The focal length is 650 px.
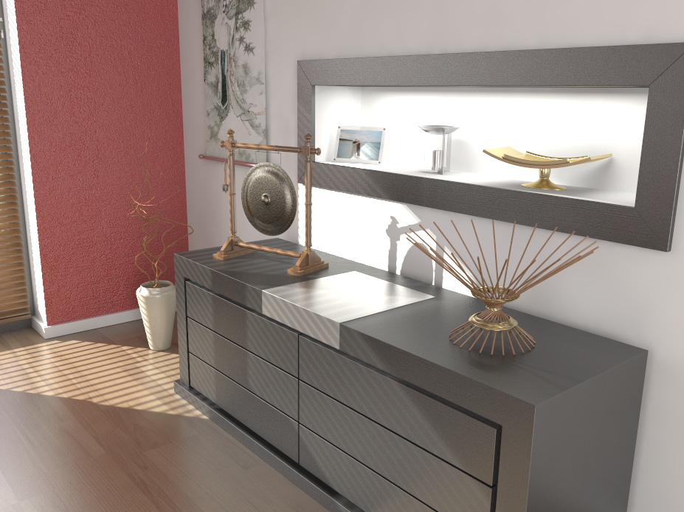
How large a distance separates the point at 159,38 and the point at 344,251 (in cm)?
167

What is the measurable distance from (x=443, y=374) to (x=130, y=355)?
2.05 m

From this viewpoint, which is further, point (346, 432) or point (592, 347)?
point (346, 432)

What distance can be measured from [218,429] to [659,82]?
1870 mm

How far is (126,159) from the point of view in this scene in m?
3.46

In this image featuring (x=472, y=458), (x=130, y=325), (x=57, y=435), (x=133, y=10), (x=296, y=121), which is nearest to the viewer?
(x=472, y=458)

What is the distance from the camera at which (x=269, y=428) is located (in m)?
2.24

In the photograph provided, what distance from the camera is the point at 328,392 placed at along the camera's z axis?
1942mm

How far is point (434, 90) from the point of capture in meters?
2.52

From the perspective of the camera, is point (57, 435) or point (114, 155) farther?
point (114, 155)

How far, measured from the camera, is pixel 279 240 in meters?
2.89

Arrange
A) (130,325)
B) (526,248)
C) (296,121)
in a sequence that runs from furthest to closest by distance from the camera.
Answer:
(130,325), (296,121), (526,248)

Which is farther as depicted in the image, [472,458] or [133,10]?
[133,10]

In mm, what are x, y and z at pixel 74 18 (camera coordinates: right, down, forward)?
(-1283, -1145, 3171)

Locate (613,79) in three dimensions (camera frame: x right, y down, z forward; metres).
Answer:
(0.71, -0.46, 1.69)

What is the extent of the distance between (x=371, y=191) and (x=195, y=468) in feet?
3.84

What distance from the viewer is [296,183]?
9.45 ft

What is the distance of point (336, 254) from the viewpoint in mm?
2732

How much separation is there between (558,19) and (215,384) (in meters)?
1.74

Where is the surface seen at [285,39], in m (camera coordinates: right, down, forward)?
(-0.24, -0.92, 2.79)

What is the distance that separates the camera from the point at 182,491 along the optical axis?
2.09 meters

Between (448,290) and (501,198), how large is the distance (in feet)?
1.18

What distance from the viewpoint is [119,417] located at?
101 inches
